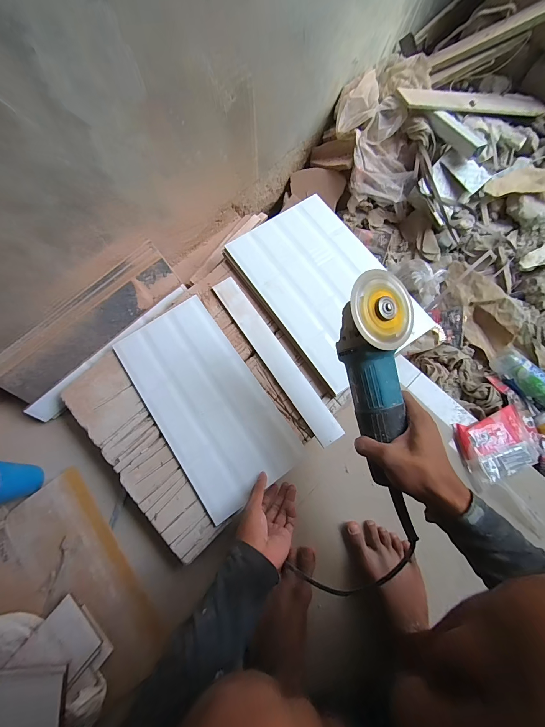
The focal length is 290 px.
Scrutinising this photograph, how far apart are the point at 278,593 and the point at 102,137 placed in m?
0.771

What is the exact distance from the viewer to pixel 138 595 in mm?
529

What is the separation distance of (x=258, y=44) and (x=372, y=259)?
41.2 cm

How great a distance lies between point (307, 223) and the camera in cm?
64.8

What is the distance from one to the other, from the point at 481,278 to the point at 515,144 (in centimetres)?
31.3

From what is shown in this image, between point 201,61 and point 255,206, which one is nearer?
point 201,61

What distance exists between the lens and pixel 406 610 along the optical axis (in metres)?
0.474

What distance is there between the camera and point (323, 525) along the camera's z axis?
1.840 ft

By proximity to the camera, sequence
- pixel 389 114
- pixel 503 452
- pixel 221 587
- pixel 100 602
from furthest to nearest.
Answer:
1. pixel 389 114
2. pixel 503 452
3. pixel 100 602
4. pixel 221 587

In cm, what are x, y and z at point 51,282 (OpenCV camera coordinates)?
(-40.3, -14.7, 53.4)

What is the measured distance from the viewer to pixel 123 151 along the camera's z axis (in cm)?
46.2

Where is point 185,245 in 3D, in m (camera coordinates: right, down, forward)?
(-0.210, -0.284, 0.705)

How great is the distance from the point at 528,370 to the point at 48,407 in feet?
3.288

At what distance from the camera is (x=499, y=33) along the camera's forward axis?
1.989ft

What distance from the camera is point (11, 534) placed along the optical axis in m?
0.551

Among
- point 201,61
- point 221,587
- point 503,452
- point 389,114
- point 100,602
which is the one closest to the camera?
point 221,587

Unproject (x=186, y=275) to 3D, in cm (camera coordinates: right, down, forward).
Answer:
(-20.8, -21.2, 70.4)

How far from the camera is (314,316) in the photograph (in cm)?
57.6

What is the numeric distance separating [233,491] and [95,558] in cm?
29.6

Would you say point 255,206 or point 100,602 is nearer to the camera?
point 100,602

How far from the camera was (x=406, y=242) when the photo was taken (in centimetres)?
75.0

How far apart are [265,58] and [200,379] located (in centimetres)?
58.5
